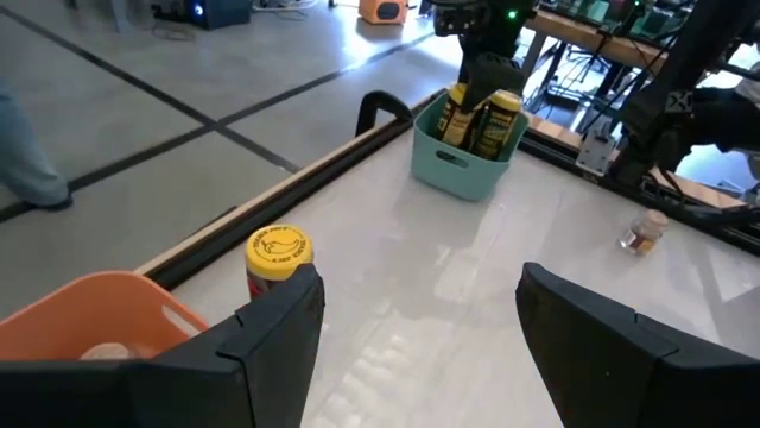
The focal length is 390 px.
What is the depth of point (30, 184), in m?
1.363
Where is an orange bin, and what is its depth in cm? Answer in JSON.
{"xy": [112, 308], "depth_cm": 28.6}
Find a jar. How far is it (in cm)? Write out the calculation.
Location: (278, 245)
Endpoints: (247, 269), (308, 236)
Apparent span = sqrt((308 - 247)**2 + (269 - 236)**2) = 69 px
Actual span ~ 5.0 cm
Distance = focal length * actual span / apparent span = 390 * 5.0 / 69 = 28.3 cm
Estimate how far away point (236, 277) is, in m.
0.393
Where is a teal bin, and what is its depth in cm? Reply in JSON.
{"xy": [447, 167], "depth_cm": 52.5}
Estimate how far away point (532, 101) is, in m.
2.643
